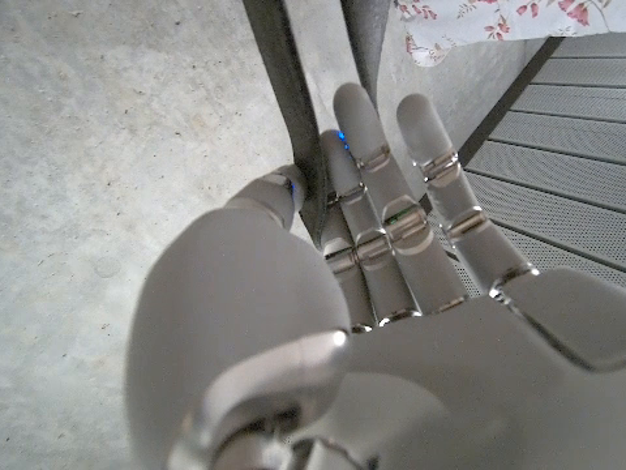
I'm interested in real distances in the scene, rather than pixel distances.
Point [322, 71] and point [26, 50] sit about 54.2 cm from each other.
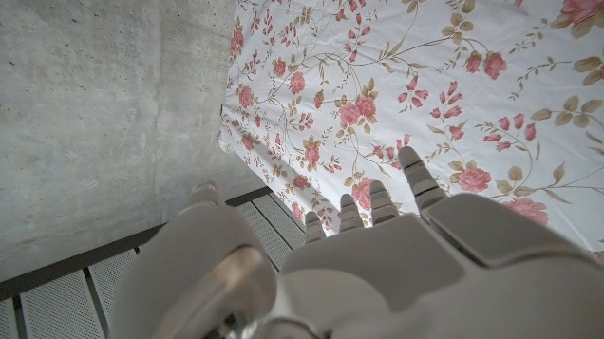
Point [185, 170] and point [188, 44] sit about 53.0 cm from each other.
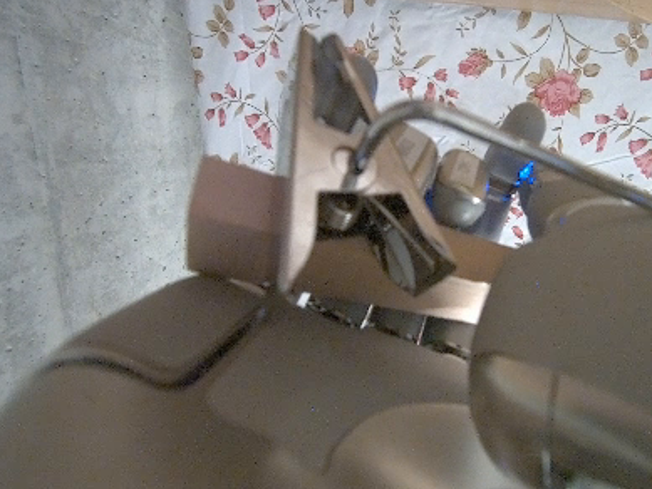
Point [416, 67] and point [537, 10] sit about 16.7 cm from each other.
